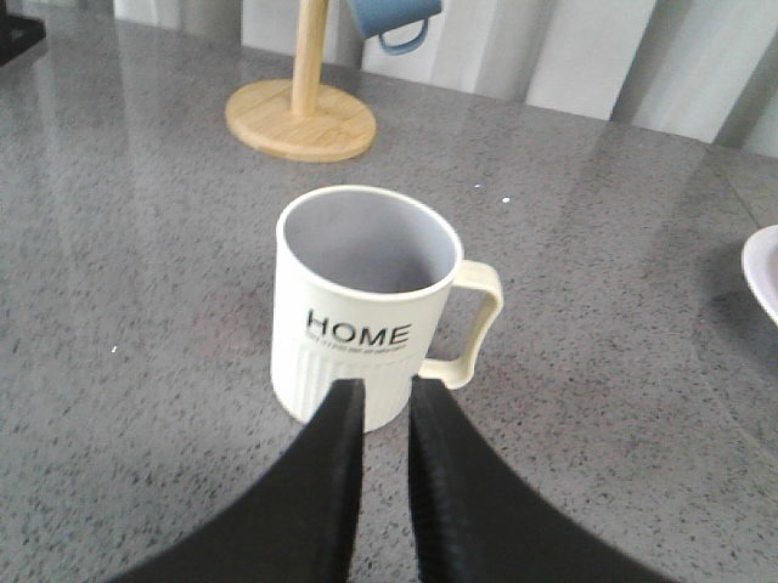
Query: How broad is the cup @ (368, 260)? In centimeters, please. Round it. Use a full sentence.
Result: Width-wise, the cup @ (368, 260) comes in at 10 cm.
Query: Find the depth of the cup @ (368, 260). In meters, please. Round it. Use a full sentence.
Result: Relative to the camera, the cup @ (368, 260) sits at a depth of 0.32 m.
